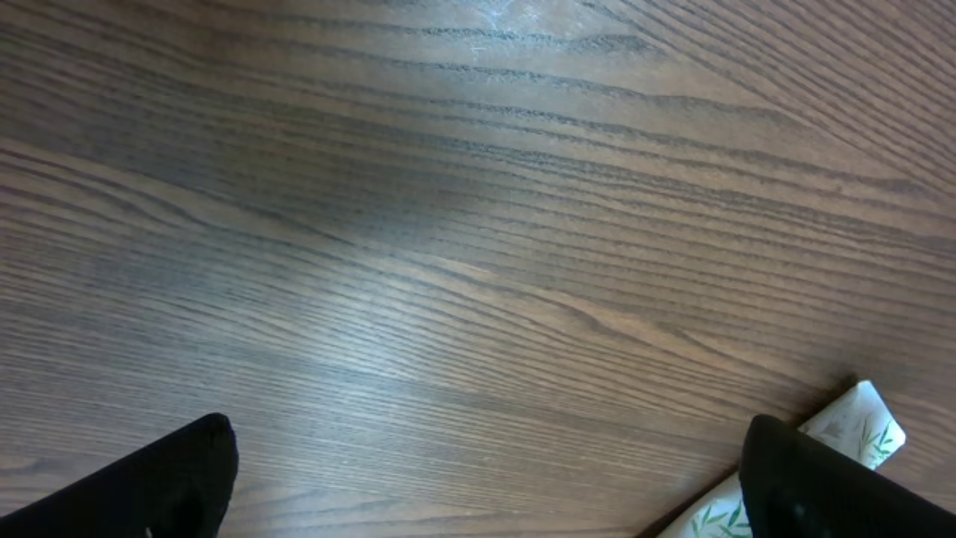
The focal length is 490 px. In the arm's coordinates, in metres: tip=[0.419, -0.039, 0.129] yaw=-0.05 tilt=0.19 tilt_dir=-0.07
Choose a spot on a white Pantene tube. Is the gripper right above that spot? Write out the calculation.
White Pantene tube: at (855, 426)
Spot straight below the gripper: (419, 211)
Gap right in the picture: about 0.274 m
Gap up in the picture: about -0.154 m
Picture right, in the arm's axes = (cos(yaw), sin(yaw)) = (cos(-0.05), sin(-0.05)) = (0.999, -0.050)
Picture up, in the arm's axes = (-sin(yaw), cos(yaw)) = (0.050, 0.999)
Move = gap right * picture right + gap up * picture up = 0.274 * (0.999, -0.050) + (-0.154) * (0.050, 0.999) = (0.266, -0.168) m
New position = tip + move = (0.419, -0.039) + (0.266, -0.168) = (0.685, -0.207) m
Distance to move = sqrt(0.266^2 + (-0.168)^2) = 0.315 m
Lined up (within 0.02 m)? 0.315 >= 0.02, so no
